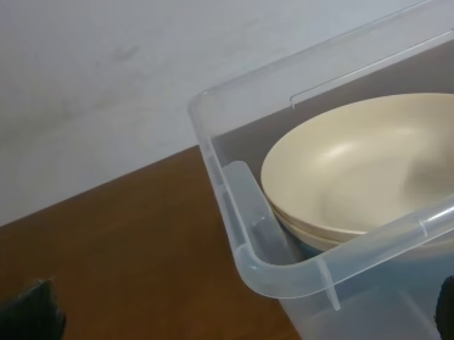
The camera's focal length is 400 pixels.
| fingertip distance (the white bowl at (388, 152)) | 31.7cm |
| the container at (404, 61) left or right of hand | right |
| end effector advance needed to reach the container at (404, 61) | 34.7cm |
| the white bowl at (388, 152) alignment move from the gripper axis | right by 13.0cm, down by 9.0cm |
